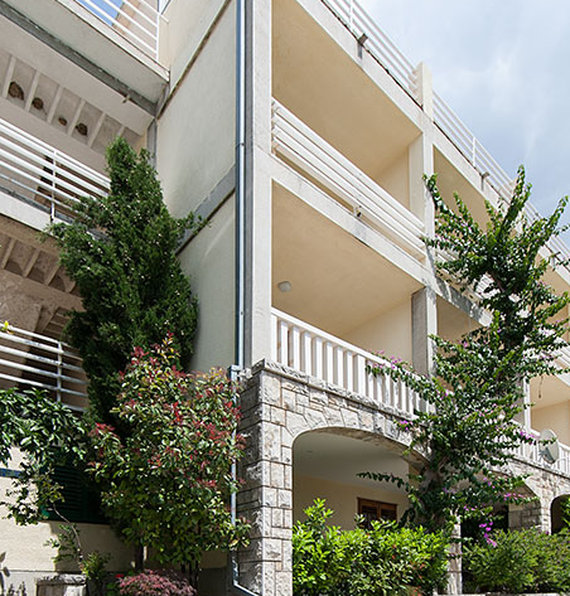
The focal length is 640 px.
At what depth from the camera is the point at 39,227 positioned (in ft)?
32.6

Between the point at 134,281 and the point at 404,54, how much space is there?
26.1 feet

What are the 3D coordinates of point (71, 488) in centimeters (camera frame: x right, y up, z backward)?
(-306, -272, -896)

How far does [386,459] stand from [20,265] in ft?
23.4

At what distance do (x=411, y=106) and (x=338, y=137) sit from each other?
1.53m

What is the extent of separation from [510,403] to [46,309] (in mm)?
7937

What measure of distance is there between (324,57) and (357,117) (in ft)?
5.30

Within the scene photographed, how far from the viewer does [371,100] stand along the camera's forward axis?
40.7ft

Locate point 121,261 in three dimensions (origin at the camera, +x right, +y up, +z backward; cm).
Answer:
(-233, 52, -918)

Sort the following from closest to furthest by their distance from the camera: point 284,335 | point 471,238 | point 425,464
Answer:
point 284,335, point 425,464, point 471,238

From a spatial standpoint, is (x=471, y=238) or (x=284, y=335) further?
(x=471, y=238)

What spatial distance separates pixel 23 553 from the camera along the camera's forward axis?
8.28m

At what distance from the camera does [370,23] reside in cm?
1264

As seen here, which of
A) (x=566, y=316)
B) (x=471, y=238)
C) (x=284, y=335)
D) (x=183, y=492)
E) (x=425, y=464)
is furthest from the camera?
(x=566, y=316)

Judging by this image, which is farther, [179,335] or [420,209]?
[420,209]

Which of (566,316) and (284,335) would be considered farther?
(566,316)

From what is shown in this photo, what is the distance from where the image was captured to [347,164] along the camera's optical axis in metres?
11.0

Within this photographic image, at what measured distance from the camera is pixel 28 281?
35.4 ft

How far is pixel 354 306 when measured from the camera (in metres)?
12.8

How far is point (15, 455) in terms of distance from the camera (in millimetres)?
8712

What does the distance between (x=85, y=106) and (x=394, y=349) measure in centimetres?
761

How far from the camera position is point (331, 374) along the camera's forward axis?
942 cm

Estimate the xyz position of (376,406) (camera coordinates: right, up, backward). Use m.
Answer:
(1.37, -1.63, -9.62)
